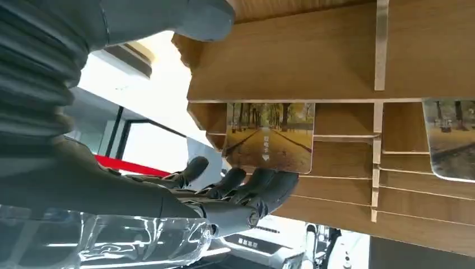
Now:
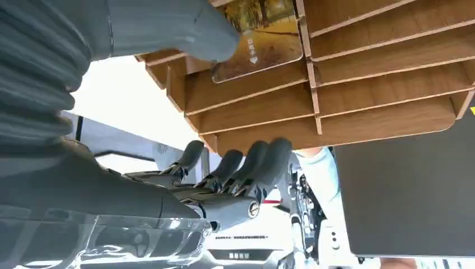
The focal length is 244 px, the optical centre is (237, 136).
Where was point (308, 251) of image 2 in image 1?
[318, 263]
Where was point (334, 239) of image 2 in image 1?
[347, 258]
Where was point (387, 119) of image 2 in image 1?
[454, 232]
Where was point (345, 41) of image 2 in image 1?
[430, 163]
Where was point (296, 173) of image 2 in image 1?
hidden
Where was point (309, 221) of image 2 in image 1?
[325, 233]
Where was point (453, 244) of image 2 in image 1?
out of view
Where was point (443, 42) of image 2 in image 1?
out of view
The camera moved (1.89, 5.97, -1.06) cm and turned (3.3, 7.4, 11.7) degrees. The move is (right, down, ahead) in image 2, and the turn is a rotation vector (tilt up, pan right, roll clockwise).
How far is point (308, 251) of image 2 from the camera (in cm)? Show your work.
Match in image 1: (318, 263)
Lens distortion: small
Without the rotation = (318, 263) rotated by (-3.3, -7.4, -11.7) degrees = (311, 260)
Shift in y = 260 − 251 = 9 px, too small to triangulate
Estimated depth ≈ 191.7 cm
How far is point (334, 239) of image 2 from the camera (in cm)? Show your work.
Match in image 1: (347, 258)
Lens distortion: small
Without the rotation = (347, 258) rotated by (-3.3, -7.4, -11.7) degrees = (336, 247)
Shift in y = 247 − 239 = 8 px, too small to triangulate
Estimated depth ≈ 183.2 cm
